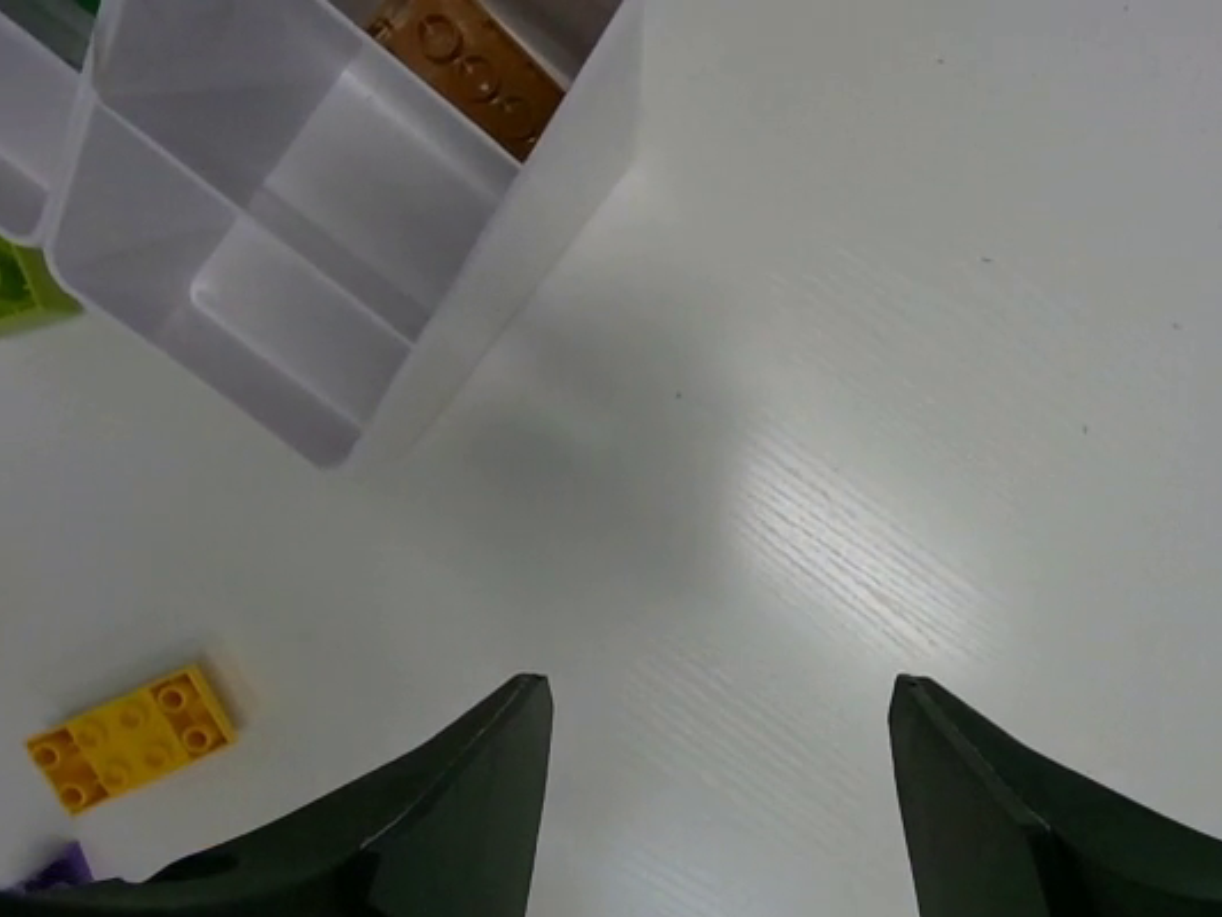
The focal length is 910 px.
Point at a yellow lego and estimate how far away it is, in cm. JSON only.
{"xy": [127, 743], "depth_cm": 31.2}
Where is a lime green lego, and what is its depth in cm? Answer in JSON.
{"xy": [24, 299], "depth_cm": 28.4}
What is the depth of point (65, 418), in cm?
30.8
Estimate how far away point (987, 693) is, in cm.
35.7
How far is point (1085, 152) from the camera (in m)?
0.324
